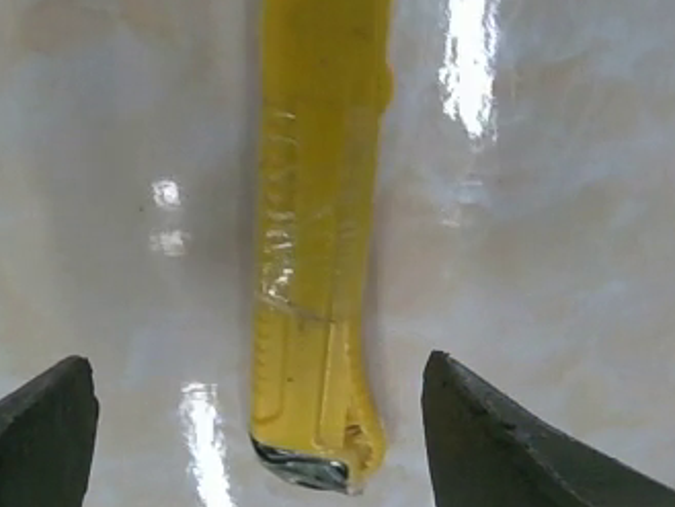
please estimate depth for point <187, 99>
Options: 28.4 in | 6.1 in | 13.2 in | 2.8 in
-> 6.1 in
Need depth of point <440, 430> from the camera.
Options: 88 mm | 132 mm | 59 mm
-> 132 mm
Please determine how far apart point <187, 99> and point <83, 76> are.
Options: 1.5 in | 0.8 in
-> 0.8 in
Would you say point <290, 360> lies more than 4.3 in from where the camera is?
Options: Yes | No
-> Yes
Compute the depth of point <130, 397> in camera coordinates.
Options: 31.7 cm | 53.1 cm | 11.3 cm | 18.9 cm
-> 18.9 cm
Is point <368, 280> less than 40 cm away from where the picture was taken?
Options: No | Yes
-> Yes
